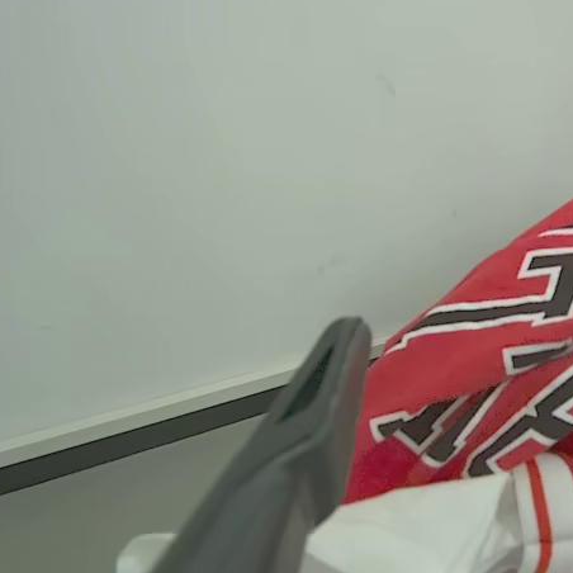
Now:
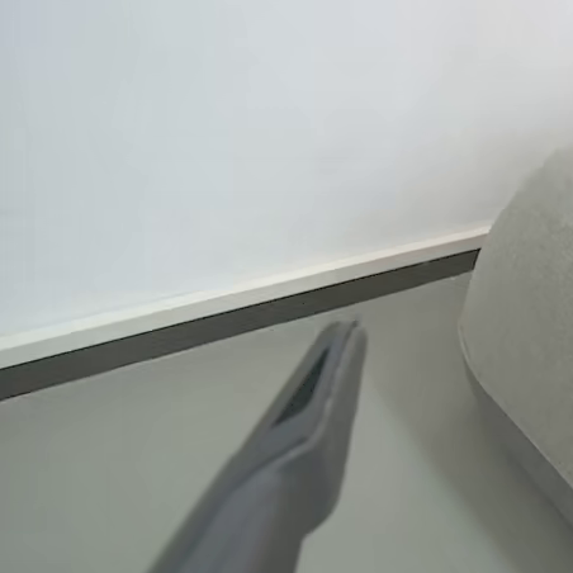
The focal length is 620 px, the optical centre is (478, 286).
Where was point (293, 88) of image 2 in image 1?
[281, 216]
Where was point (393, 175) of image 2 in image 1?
[371, 277]
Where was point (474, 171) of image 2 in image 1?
[443, 268]
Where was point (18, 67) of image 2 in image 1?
[69, 220]
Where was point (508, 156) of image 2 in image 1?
[473, 253]
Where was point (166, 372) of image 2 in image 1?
[181, 453]
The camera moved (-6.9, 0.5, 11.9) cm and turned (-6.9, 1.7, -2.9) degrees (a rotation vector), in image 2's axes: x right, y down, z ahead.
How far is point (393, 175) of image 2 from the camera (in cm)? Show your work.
Same point in image 1: (371, 277)
Lens distortion: small
With the camera's turn undone = (371, 277) rotated by (6.9, -1.7, 2.9) degrees = (353, 196)
Disparity in x = 353 - 393 = -40 px
Pixels from centre = 353 - 478 = -125 px
Depth = (focal length * move right - pixels from centre * move ahead) / disparity = (620 * (-6.9) - (-125) * 11.9) / (-40) = (-4278 - (-1487.5)) / (-40) = -2790.5 / (-40) = 69.8 cm
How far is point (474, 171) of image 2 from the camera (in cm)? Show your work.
Same point in image 1: (443, 268)
Lens distortion: small
With the camera's turn undone = (443, 268) rotated by (6.9, -1.7, 2.9) degrees = (427, 190)
Disparity in x = 427 - 474 = -47 px
Pixels from centre = 427 - 478 = -51 px
Depth = (focal length * move right - pixels from centre * move ahead) / disparity = (620 * (-6.9) - (-51) * 11.9) / (-47) = (-4278 - (-606.9)) / (-47) = -3671.1 / (-47) = 78.1 cm
